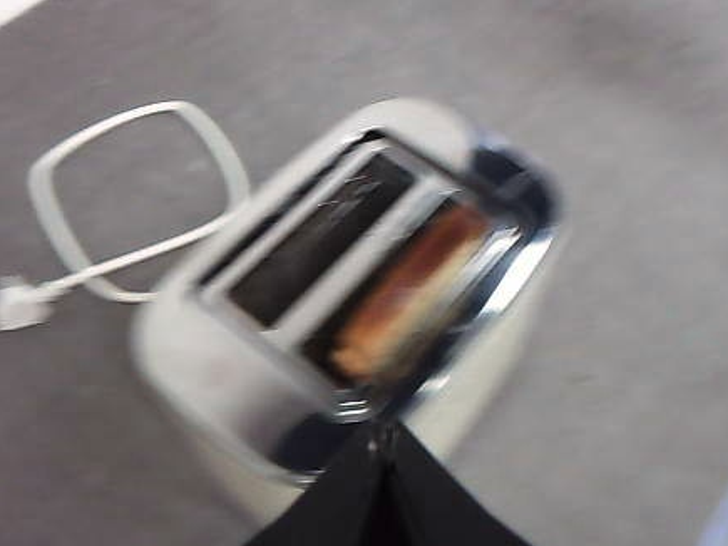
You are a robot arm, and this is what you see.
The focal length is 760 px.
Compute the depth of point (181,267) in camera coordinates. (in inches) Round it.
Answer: Around 17 in.
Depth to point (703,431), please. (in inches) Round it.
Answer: Around 22 in.
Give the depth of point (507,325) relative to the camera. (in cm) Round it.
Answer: Around 45 cm.
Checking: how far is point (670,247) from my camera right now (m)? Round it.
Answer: Around 0.64 m.
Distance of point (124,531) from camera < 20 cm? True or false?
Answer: False.
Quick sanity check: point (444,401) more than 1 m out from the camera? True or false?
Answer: False.
